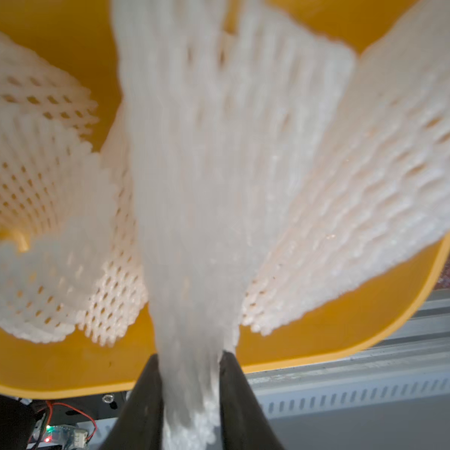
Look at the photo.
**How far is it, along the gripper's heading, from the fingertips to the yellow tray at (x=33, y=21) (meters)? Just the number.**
0.041

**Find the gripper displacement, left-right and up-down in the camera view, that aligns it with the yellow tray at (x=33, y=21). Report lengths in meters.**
left: 0.052; up: 0.107

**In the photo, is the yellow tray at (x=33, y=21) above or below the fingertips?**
above

